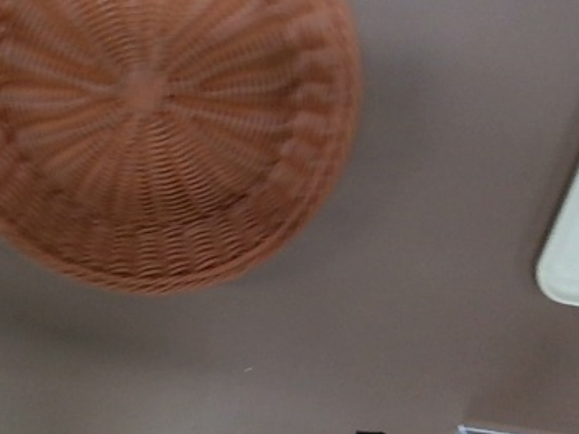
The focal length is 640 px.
(1) Give me the depth of the spot at pixel column 106, row 71. Roughly is fine. Say it as you would aloud.
Solution: forty-five centimetres
(2) Depth of the spot at pixel column 398, row 344 from the viewer? Roughly is fine. Say it as you would aloud.
Solution: fifty-seven centimetres
(3) Is the gap between the camera and the spot at pixel column 196, row 163 smaller than 38 centimetres?
Solution: no
(4) In terms of depth, which comes first from the camera: the spot at pixel column 61, row 30 or the spot at pixel column 546, row 418?
Solution: the spot at pixel column 61, row 30
(5) From where this photo was taken, how far away is the spot at pixel column 214, row 405? Roughly is fine. Say it as you would aloud.
Solution: fifty-nine centimetres
(6) Distance between the spot at pixel column 449, row 221 and the spot at pixel column 61, row 30 please
Roughly is fine. Say it as you would aloud.
Solution: thirty-three centimetres
(7) how far is it the spot at pixel column 106, row 71 to the spot at pixel column 546, row 418
Roughly is fine. Say it as you would aloud.
Solution: forty-nine centimetres
(8) How far would I have to move to get from the spot at pixel column 398, row 344 to the spot at pixel column 196, row 163 in a straight line? Roughly is fine. Say it as you would aloud.
Solution: twenty-four centimetres
